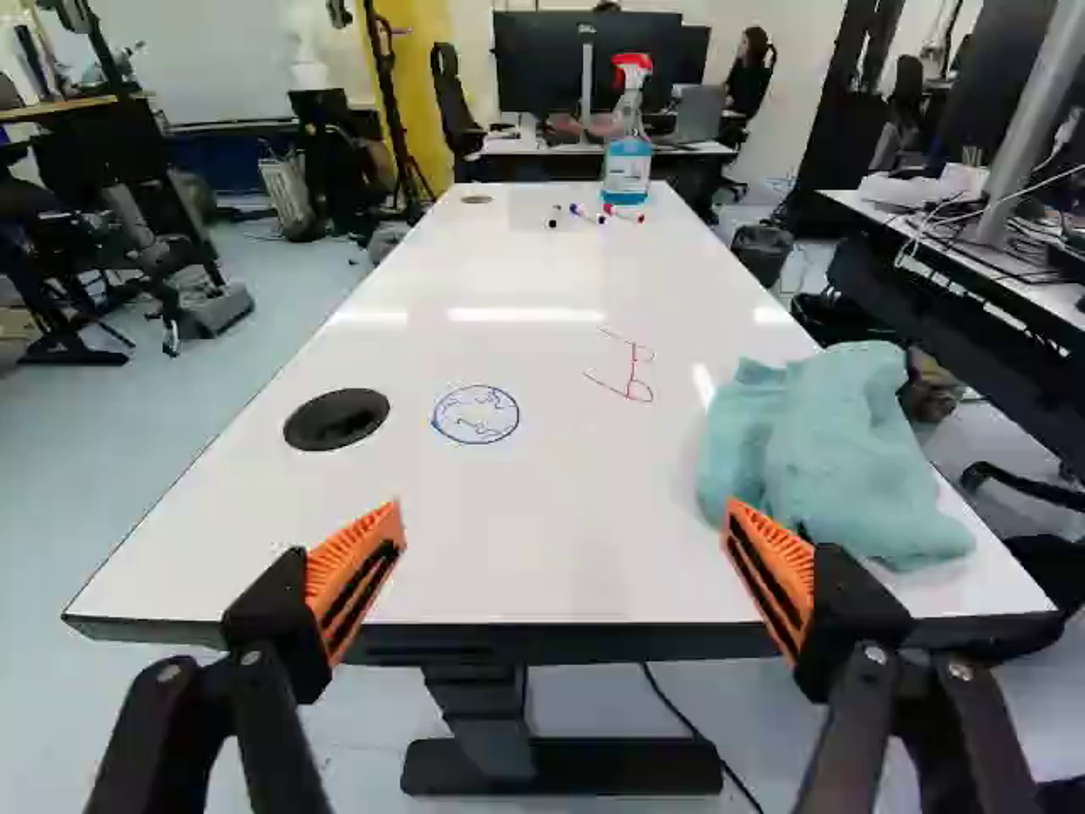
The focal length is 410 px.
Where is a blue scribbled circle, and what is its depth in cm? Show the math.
Location: (477, 414)
Edges: (433, 414), (519, 414)
Apparent size = 519 - 433 = 86 px
True size ≈ 8.0 cm
Depth = focal length × true size / apparent size = 410 × 8.0 / 86 = 38.1 cm
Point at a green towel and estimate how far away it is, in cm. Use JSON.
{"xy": [807, 441], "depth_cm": 26.8}
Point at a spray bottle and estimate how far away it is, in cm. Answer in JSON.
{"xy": [628, 161], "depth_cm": 89.4}
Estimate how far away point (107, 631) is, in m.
0.20
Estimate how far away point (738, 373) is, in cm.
40.6
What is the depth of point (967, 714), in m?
0.09
